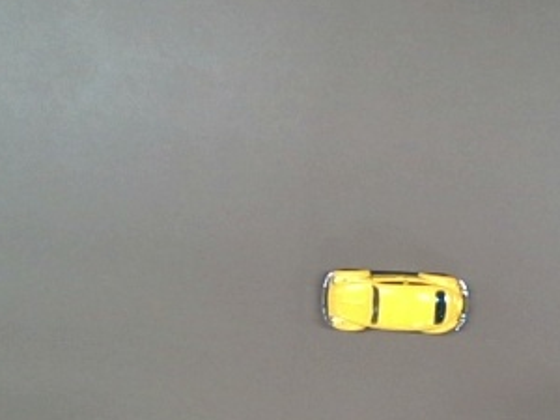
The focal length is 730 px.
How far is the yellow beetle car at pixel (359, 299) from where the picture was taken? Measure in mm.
550
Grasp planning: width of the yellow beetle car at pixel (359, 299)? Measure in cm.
4.4
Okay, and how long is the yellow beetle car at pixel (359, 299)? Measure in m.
0.111
